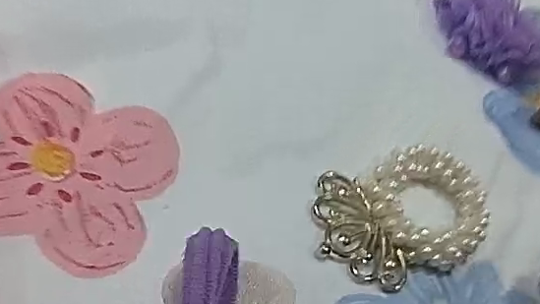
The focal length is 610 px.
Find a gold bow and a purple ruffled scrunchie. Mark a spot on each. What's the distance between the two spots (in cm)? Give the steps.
Gold bow: at (403, 216), depth ≈ 23.1 cm
Purple ruffled scrunchie: at (492, 30), depth ≈ 31.2 cm
Gap in the image plane ≈ 13.3 cm
Depth gap = 31.2 − 23.1 = 8.1 cm
Total distance = √(gap in the image plane² + depth gap²) = √(13.3² + 8.1²) = 15.6 cm
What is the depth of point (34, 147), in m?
0.209
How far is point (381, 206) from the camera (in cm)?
23.1
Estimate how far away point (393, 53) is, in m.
0.296
